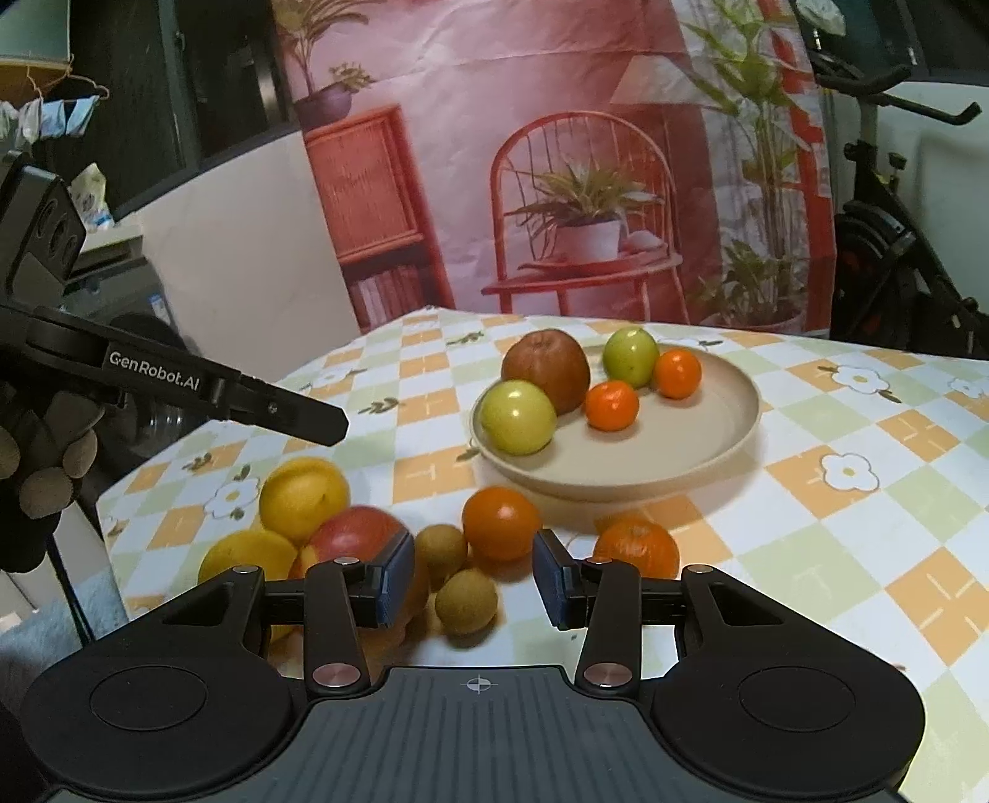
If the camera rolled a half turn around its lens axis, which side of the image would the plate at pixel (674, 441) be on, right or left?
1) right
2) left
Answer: 2
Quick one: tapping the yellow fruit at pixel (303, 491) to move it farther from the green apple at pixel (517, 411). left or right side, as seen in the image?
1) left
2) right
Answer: 2
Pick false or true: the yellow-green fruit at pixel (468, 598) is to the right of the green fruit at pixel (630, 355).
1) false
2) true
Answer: 1
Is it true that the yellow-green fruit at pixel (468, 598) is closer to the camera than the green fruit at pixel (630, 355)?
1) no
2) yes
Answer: 2
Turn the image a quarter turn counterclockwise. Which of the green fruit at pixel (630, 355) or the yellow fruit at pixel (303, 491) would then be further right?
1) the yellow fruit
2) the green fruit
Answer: 1
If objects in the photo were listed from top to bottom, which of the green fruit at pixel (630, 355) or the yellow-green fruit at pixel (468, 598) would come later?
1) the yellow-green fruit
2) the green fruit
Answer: 1
